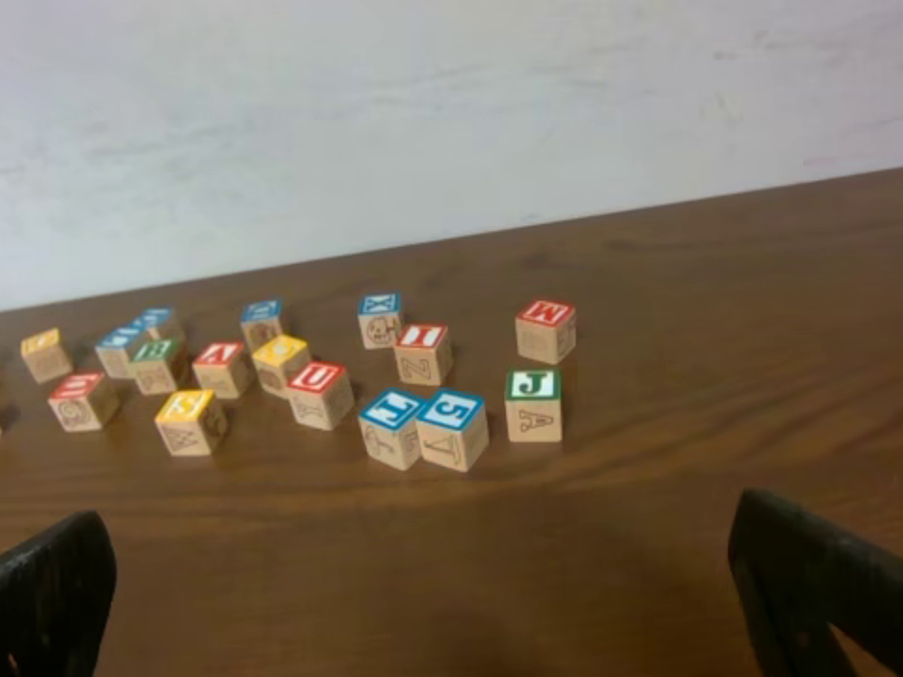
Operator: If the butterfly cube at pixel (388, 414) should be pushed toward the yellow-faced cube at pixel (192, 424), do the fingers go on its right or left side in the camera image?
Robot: right
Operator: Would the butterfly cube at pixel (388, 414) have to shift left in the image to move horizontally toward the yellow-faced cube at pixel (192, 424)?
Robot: yes
